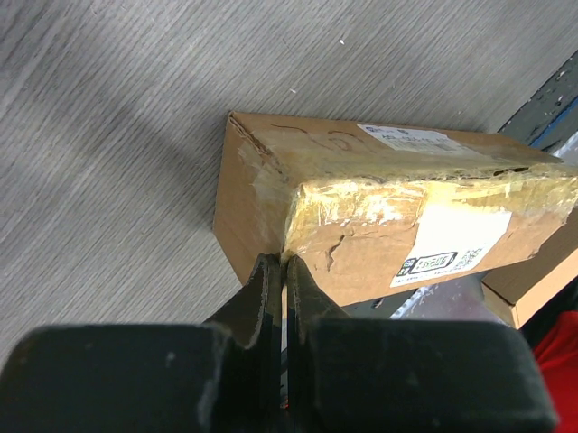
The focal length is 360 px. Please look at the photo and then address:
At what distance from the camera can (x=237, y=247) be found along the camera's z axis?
172mm

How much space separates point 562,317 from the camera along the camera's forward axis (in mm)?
906

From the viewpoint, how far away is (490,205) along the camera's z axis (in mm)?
186

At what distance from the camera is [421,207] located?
0.511 feet

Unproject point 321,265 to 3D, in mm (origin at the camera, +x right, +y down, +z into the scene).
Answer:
(13, 19, 144)

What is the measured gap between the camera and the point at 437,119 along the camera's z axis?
0.247 m

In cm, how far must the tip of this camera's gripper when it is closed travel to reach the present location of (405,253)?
6.3

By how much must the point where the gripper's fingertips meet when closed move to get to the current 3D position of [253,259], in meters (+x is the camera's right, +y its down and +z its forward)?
(-0.013, 0.000, 0.005)

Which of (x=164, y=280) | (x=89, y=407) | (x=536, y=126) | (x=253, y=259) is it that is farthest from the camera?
(x=536, y=126)

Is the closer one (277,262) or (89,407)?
(89,407)

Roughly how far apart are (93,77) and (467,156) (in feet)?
0.607

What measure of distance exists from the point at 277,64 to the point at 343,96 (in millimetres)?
47

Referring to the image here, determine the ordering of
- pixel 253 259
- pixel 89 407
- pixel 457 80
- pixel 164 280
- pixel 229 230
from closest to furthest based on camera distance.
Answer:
1. pixel 89 407
2. pixel 253 259
3. pixel 229 230
4. pixel 164 280
5. pixel 457 80

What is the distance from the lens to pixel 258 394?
0.197 feet

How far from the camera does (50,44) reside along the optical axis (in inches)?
4.84

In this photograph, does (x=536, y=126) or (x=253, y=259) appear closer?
(x=253, y=259)

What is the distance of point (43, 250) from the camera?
0.529 feet

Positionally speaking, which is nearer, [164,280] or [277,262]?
[277,262]

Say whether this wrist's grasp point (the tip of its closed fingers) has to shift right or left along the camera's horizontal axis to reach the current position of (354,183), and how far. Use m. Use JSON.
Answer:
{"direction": "right", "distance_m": 0.027}

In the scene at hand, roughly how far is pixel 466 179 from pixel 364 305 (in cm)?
20.3

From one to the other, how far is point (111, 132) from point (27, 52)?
3.8cm

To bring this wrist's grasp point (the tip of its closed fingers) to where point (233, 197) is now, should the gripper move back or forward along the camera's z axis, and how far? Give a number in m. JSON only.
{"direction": "forward", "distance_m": 0.020}

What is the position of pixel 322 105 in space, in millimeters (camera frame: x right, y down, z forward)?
(18, -62, 194)

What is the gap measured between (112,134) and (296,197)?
0.087 meters

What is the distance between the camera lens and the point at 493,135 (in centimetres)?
27.4

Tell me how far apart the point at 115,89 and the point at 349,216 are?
0.346 ft

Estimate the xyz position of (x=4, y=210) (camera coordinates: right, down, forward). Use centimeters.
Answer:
(-11.8, -0.3, 14.4)
